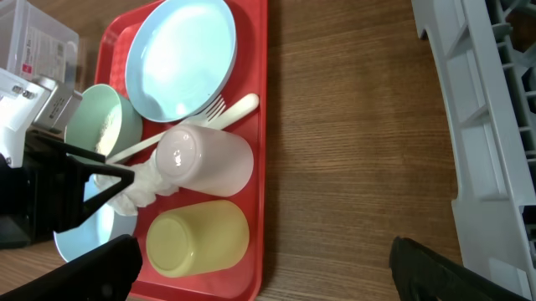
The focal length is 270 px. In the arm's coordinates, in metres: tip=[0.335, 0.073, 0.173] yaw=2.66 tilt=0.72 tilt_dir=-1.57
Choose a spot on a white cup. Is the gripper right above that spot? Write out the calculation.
White cup: pixel (203, 155)
Where the gripper would land: (339, 221)
Gap right in the picture: about -0.103 m
Gap up in the picture: about 0.058 m
Picture right, in the arm's axes = (cos(yaw), sin(yaw)) = (cos(2.66), sin(2.66)) = (-0.886, 0.463)
Picture up, in the arm's axes = (-sin(yaw), cos(yaw)) = (-0.463, -0.886)
Move = gap right * picture right + gap up * picture up = -0.103 * (-0.886, 0.463) + 0.058 * (-0.463, -0.886) = (0.064, -0.099) m
Target = tip + move = (0.335, 0.073) + (0.064, -0.099) = (0.399, -0.026) m
Length of the move = sqrt(0.064^2 + (-0.099)^2) = 0.118 m
Lined up (within 0.02 m)? 0.118 >= 0.02, so no
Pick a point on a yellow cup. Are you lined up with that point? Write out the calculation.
Yellow cup: pixel (198, 235)
Where the gripper would land: (339, 221)
Gap right in the picture: about -0.107 m
Gap up in the picture: about -0.011 m
Picture right, in the arm's axes = (cos(yaw), sin(yaw)) = (cos(2.66), sin(2.66)) = (-0.886, 0.463)
Picture up, in the arm's axes = (-sin(yaw), cos(yaw)) = (-0.463, -0.886)
Move = gap right * picture right + gap up * picture up = -0.107 * (-0.886, 0.463) + (-0.011) * (-0.463, -0.886) = (0.100, -0.040) m
Target = tip + move = (0.335, 0.073) + (0.100, -0.040) = (0.435, 0.033) m
Length of the move = sqrt(0.100^2 + (-0.040)^2) = 0.108 m
Lined up (within 0.02 m)? 0.108 >= 0.02, so no
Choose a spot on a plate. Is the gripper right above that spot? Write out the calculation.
Plate: pixel (182, 49)
Where the gripper would land: (339, 221)
Gap right in the picture: about -0.201 m
Gap up in the picture: about 0.228 m
Picture right, in the arm's axes = (cos(yaw), sin(yaw)) = (cos(2.66), sin(2.66)) = (-0.886, 0.463)
Picture up, in the arm's axes = (-sin(yaw), cos(yaw)) = (-0.463, -0.886)
Move = gap right * picture right + gap up * picture up = -0.201 * (-0.886, 0.463) + 0.228 * (-0.463, -0.886) = (0.073, -0.295) m
Target = tip + move = (0.335, 0.073) + (0.073, -0.295) = (0.408, -0.222) m
Length of the move = sqrt(0.073^2 + (-0.295)^2) = 0.304 m
Lined up (within 0.02 m)? 0.304 >= 0.02, so no
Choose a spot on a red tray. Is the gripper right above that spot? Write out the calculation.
Red tray: pixel (231, 283)
Where the gripper would land: (339, 221)
Gap right in the picture: about -0.117 m
Gap up in the picture: about -0.069 m
Picture right, in the arm's axes = (cos(yaw), sin(yaw)) = (cos(2.66), sin(2.66)) = (-0.886, 0.463)
Picture up, in the arm's axes = (-sin(yaw), cos(yaw)) = (-0.463, -0.886)
Move = gap right * picture right + gap up * picture up = -0.117 * (-0.886, 0.463) + (-0.069) * (-0.463, -0.886) = (0.136, 0.007) m
Target = tip + move = (0.335, 0.073) + (0.136, 0.007) = (0.471, 0.080) m
Length of the move = sqrt(0.136^2 + 0.007^2) = 0.136 m
Lined up (within 0.02 m)? 0.136 >= 0.02, so no
